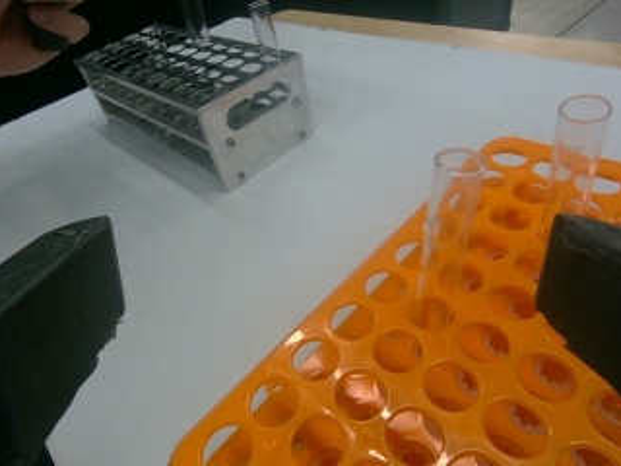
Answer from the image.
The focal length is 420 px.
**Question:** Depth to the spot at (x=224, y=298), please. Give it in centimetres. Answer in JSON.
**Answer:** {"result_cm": 25.9}

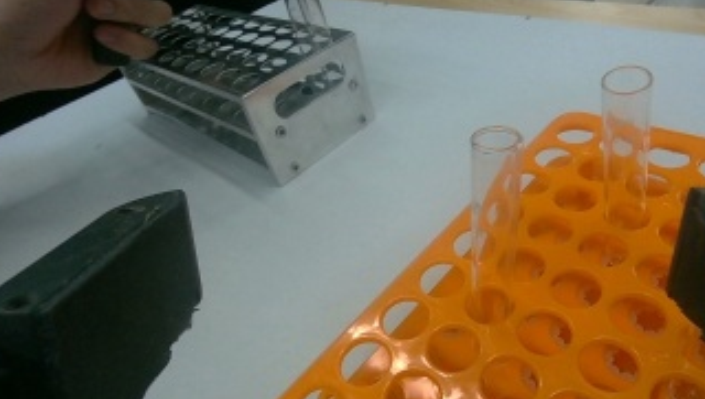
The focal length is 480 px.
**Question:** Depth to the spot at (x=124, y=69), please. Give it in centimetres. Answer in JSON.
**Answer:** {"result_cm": 47.7}

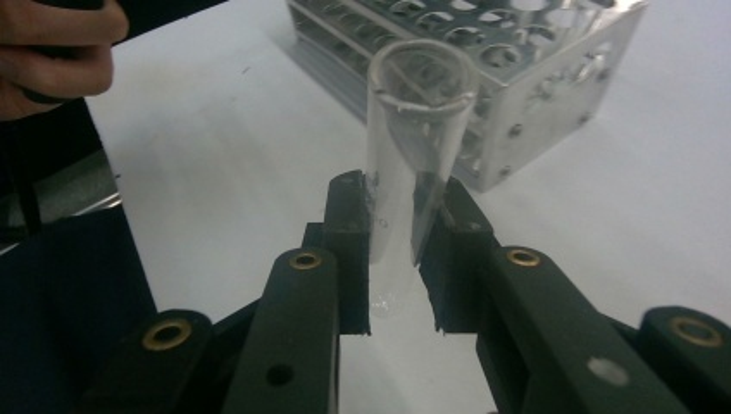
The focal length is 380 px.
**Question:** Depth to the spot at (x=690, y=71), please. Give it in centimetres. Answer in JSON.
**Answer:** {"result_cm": 25.9}

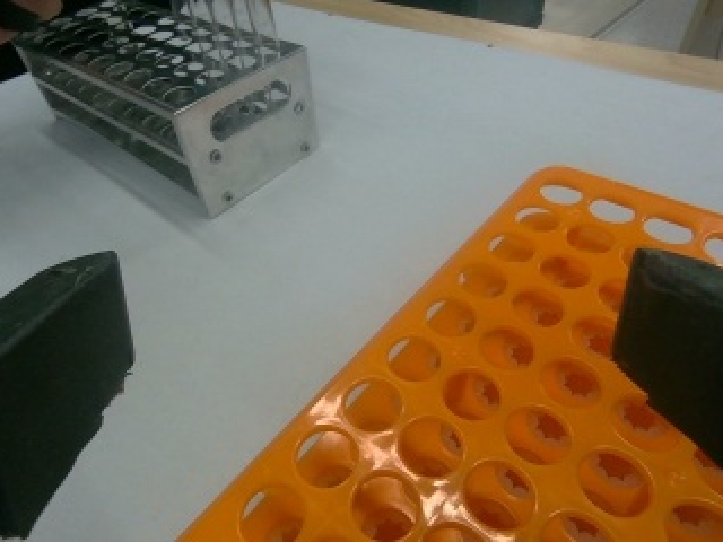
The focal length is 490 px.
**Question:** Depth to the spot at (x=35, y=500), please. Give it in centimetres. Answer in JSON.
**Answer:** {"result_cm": 6.1}

